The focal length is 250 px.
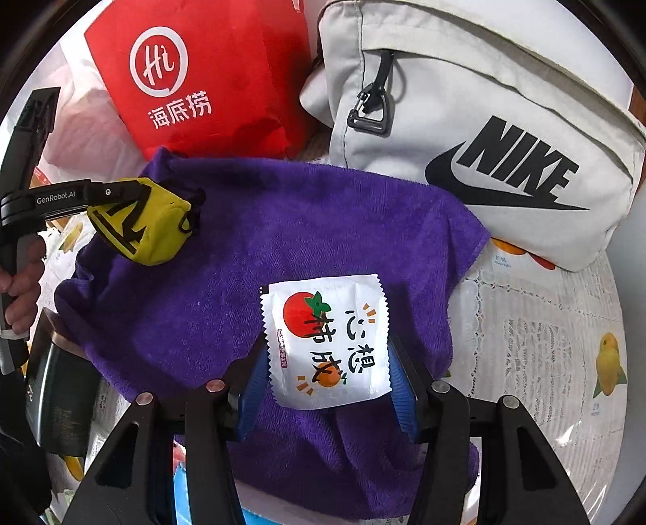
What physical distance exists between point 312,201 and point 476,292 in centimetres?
14.7

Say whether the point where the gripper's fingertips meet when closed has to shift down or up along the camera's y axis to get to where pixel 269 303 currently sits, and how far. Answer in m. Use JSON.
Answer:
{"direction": "up", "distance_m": 0.023}

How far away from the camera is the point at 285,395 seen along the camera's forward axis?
0.099m

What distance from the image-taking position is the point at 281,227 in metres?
0.194

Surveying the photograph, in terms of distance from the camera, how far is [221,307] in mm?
163

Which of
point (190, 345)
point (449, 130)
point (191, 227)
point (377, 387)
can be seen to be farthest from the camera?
point (191, 227)

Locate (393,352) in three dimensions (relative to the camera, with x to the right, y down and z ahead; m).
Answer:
(0.028, 0.034, 0.102)

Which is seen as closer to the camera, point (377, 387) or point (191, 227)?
point (377, 387)

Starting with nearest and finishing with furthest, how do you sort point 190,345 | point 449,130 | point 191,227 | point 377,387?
point 377,387, point 449,130, point 190,345, point 191,227

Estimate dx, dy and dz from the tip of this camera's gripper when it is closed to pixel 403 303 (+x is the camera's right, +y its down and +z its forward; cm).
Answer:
(4.4, -1.9, 1.7)

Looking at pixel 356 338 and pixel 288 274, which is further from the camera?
pixel 288 274

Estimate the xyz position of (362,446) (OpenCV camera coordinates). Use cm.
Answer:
(1.8, 8.9, 10.5)

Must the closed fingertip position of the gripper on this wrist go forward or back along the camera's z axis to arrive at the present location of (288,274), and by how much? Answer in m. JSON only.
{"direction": "forward", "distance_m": 0.042}

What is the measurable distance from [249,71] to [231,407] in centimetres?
23.0

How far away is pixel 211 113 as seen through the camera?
0.604 feet

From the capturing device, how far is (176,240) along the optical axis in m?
0.180

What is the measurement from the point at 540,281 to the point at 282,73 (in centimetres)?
29.0

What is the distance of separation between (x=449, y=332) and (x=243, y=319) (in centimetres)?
12.7

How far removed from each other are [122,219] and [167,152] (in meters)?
0.114

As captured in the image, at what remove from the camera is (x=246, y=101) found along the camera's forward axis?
174 millimetres

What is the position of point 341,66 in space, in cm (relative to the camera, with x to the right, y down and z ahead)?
(1.0, -16.0, 14.1)

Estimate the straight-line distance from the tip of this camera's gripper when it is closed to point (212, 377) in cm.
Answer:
8.2

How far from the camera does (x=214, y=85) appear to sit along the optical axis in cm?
15.7

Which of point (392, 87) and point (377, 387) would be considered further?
point (392, 87)

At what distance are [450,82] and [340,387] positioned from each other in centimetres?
18.4

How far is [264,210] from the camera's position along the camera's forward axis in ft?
0.673

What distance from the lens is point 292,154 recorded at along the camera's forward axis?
0.235 m
